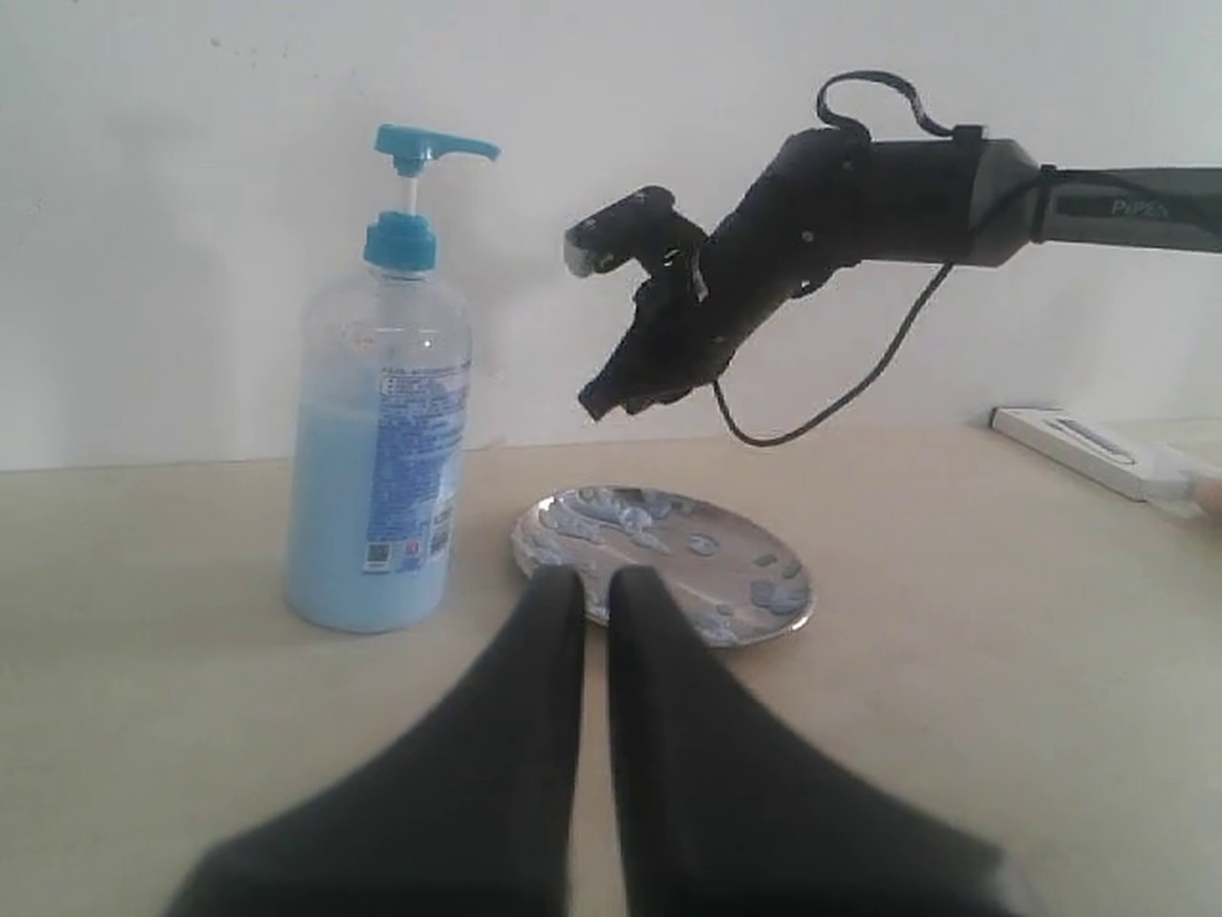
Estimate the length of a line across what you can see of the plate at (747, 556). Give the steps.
Actual span ≈ 20.3 cm
Edge pixels: (512, 532), (815, 594)
Span in pixels = √((815 - 512)² + (594 - 532)²) = 309 px
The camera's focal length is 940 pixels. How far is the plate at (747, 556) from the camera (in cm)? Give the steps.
Distance from the camera = focal length × actual span / span in pixels = 940 × 20.3 / 309 = 61.8 cm
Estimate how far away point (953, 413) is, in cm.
109.3
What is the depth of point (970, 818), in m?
0.469
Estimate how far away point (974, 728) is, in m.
0.544
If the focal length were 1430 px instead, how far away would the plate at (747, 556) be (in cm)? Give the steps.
Distance from the camera = focal length × actual span / span in pixels = 1430 × 20.3 / 309 = 93.9 cm
